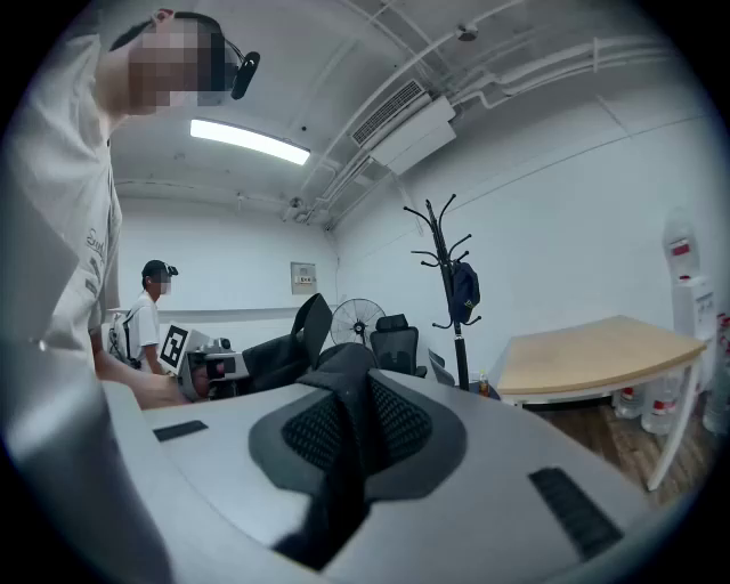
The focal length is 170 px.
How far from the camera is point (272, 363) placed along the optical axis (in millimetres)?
181

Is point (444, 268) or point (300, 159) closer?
point (444, 268)

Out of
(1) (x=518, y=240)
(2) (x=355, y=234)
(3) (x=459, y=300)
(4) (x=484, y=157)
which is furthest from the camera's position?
(2) (x=355, y=234)

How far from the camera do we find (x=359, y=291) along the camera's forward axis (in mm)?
2781

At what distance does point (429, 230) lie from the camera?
6.232 ft

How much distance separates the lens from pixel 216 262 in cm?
187.9

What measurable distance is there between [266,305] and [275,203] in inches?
63.06

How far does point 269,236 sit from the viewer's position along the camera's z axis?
2.49 meters

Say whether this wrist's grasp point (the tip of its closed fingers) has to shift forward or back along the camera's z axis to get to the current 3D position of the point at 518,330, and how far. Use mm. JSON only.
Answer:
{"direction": "forward", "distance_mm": 1084}

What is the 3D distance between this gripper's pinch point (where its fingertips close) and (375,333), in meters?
1.82

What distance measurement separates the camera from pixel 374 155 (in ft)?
5.43

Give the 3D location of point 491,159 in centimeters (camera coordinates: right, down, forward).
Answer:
(129.1, -133.6, 130.0)

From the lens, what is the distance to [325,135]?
5.524ft

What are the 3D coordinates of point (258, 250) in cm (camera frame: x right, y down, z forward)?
(-163.4, -56.6, 232.3)

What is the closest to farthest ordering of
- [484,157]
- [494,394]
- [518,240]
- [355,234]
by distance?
[494,394] < [518,240] < [484,157] < [355,234]

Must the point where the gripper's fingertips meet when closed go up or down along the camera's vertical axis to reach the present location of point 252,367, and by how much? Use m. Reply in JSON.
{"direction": "down", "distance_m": 0.042}

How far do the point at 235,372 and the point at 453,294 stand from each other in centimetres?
86.6

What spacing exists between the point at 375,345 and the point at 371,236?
163.5cm

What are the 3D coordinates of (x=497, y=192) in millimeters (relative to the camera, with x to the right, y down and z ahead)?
(1282, -934, 1310)

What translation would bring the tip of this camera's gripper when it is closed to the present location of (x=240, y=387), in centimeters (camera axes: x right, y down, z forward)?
(-15.9, 7.8, 7.1)

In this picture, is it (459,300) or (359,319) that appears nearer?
(459,300)

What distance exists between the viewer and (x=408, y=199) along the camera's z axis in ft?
6.84

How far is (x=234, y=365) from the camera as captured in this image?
0.542 feet

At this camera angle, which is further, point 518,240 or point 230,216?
point 230,216

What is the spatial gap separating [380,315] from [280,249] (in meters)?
1.89

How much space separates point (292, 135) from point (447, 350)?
3.08 m

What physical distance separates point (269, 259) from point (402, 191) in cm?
216.5
